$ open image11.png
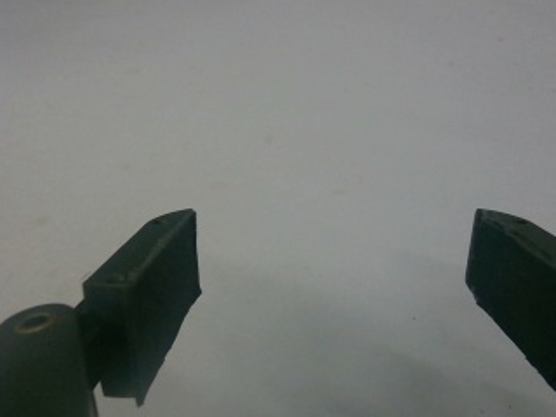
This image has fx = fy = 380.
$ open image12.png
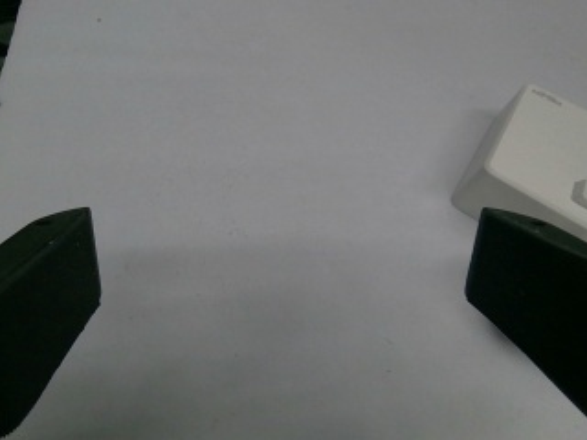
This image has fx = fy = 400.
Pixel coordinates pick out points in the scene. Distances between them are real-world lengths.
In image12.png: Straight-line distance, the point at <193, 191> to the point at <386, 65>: 6 inches.
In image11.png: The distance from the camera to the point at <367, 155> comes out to 7 inches.
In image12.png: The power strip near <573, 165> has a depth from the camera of 7 inches.
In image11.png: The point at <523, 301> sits 3 inches from the camera.
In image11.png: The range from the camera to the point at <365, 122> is 8 inches.
